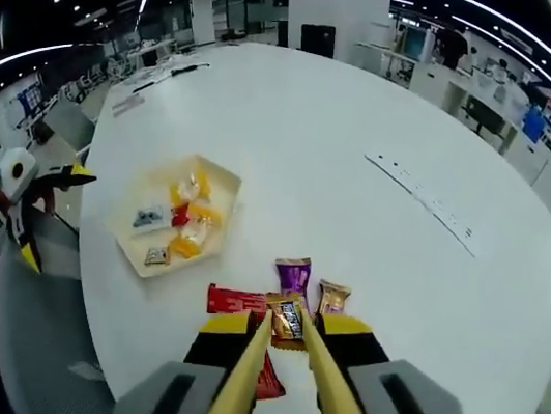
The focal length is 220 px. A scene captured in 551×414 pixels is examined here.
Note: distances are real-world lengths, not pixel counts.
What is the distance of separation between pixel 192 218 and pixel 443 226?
406mm

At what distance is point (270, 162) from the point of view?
0.392m

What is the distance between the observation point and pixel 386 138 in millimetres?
451

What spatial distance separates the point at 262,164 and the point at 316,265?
207mm

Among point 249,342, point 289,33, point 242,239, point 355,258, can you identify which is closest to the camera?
point 249,342

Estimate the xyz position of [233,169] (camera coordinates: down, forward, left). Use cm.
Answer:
(-6.6, 38.1, 7.5)

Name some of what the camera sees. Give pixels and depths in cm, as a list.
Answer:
- candy bar (289, 319): 11.9 cm
- table (373, 100): 60.0 cm

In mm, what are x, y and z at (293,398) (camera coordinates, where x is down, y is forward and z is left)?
(201, 163, -16)

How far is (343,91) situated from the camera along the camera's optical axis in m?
0.631

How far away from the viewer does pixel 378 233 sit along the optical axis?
0.953 ft

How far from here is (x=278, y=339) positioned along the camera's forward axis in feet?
0.355

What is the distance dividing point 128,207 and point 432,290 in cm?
47.8

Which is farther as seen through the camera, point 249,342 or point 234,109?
point 234,109

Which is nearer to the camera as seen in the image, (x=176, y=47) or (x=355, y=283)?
(x=355, y=283)

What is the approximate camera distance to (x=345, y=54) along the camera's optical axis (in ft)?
7.048

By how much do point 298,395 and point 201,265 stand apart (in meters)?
0.200

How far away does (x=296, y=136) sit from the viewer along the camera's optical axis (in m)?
0.445

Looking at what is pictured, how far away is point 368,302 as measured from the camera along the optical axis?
0.229m
